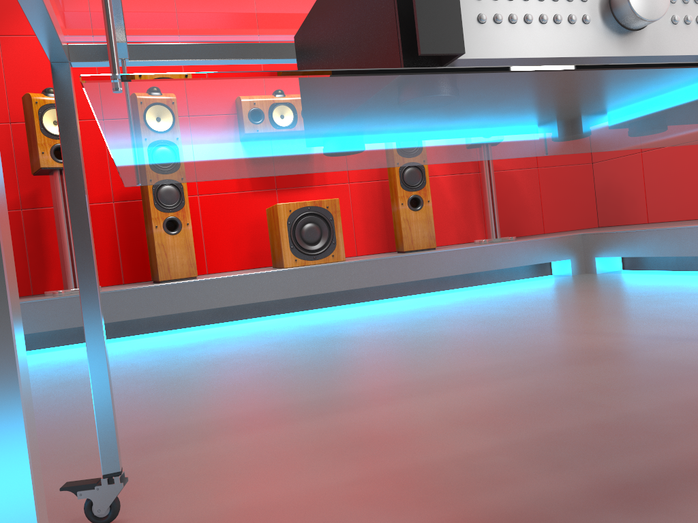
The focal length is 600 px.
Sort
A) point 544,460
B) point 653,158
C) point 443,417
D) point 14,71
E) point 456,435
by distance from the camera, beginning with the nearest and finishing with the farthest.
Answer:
point 544,460 < point 456,435 < point 443,417 < point 14,71 < point 653,158

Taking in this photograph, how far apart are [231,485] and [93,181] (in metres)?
3.09

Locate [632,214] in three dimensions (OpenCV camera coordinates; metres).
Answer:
(2.05, -0.34, 4.37)

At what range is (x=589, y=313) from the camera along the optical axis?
7.27 ft

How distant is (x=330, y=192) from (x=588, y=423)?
3.14 metres

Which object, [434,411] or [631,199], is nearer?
[434,411]

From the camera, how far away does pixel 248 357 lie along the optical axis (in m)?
2.09

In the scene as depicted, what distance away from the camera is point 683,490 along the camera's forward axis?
30.3 inches

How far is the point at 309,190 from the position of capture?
13.2 ft

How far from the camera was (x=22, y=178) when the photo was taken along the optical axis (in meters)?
3.49

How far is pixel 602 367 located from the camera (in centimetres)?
143

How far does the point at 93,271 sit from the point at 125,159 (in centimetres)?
27

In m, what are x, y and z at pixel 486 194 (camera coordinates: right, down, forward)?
(0.88, -0.43, 3.88)

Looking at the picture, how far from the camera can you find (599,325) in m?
1.95

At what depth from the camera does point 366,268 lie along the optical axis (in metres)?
3.29

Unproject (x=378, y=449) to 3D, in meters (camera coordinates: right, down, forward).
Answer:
(0.05, 0.32, 1.04)

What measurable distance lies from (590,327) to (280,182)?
247 cm

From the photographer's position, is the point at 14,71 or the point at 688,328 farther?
the point at 14,71

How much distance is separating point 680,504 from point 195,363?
1.64 metres

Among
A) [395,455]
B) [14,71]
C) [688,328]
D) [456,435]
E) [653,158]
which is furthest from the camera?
[653,158]

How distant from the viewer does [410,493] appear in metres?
0.85

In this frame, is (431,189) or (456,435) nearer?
(456,435)

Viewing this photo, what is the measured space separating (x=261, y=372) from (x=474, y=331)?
0.77 meters
